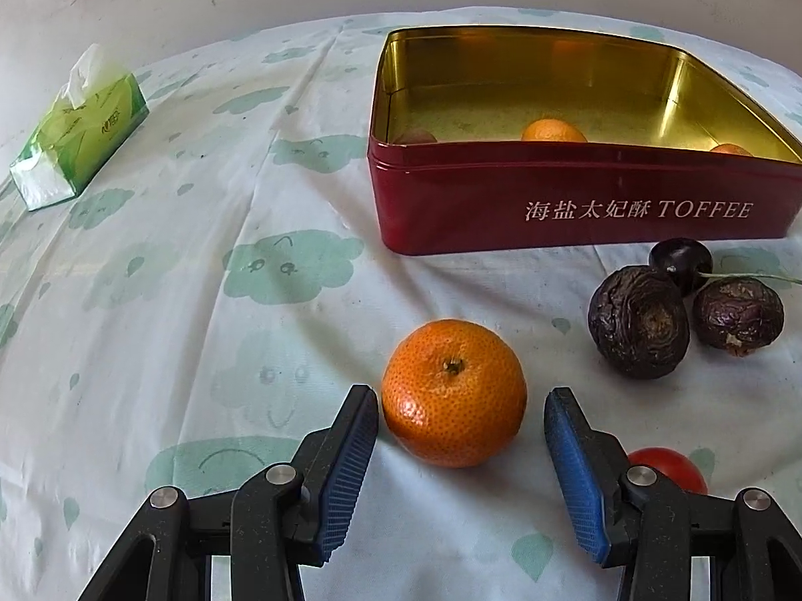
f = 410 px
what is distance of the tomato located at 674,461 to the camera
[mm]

The depth is 99 mm.

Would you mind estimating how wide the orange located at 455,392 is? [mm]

39 mm

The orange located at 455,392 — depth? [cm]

Close to 10.0 cm.

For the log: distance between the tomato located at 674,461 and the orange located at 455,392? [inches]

2.6 in or so.

